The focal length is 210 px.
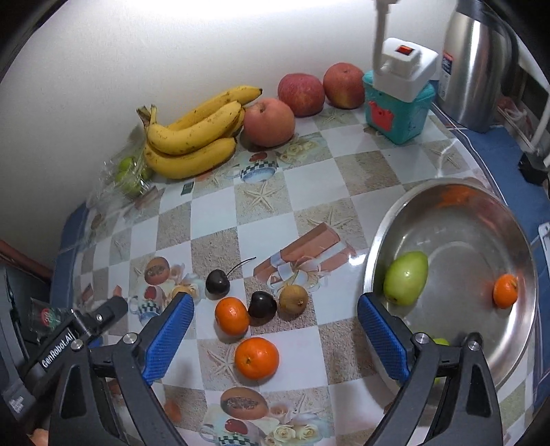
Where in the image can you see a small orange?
(505, 291)

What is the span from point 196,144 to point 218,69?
16.2 cm

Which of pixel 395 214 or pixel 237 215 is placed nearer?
pixel 395 214

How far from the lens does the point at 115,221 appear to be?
338mm

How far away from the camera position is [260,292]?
192mm

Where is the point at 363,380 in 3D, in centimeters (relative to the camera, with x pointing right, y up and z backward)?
(8.3, -13.3, -14.8)

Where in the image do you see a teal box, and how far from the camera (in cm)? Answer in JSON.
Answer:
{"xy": [395, 109], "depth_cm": 18.8}

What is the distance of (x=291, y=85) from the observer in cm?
25.8

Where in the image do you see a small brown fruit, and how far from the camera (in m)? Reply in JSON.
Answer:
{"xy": [293, 299], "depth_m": 0.176}

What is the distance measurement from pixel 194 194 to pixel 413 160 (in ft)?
1.01

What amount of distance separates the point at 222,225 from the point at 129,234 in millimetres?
196

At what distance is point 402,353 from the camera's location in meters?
0.06

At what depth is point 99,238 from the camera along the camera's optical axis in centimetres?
33.4

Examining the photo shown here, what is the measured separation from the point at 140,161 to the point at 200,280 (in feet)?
0.81

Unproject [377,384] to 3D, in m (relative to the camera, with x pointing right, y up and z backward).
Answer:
(0.096, -0.138, -0.142)

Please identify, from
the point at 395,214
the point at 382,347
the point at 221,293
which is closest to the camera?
the point at 382,347

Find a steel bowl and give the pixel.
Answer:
(463, 240)

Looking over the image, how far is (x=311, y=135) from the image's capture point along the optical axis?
277 mm

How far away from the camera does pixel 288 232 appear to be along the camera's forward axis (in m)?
0.23

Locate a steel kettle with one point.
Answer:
(477,61)

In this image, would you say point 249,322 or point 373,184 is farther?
point 373,184

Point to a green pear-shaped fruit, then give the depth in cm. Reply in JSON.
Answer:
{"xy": [406, 278], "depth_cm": 14.4}

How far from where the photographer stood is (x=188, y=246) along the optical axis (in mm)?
256
